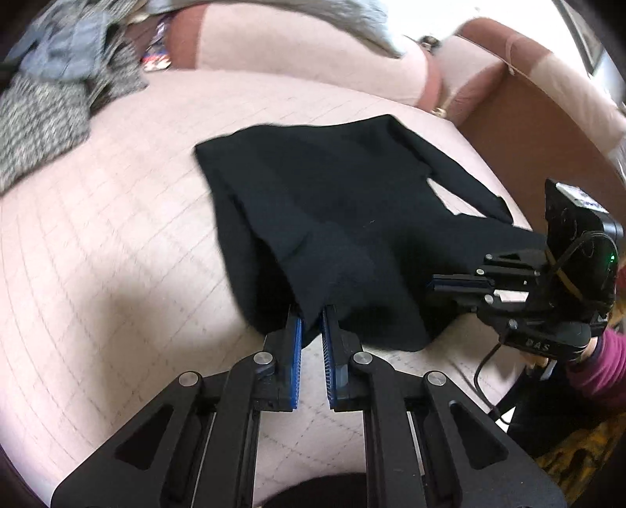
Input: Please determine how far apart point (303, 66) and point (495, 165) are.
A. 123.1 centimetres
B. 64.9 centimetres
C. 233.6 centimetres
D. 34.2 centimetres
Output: B
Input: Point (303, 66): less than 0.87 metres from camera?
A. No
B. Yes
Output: B
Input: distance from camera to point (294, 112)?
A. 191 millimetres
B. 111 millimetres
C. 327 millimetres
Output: C
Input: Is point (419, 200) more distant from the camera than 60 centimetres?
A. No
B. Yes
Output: A
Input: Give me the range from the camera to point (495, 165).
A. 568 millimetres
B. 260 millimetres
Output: A
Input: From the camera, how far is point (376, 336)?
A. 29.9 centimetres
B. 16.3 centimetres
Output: B
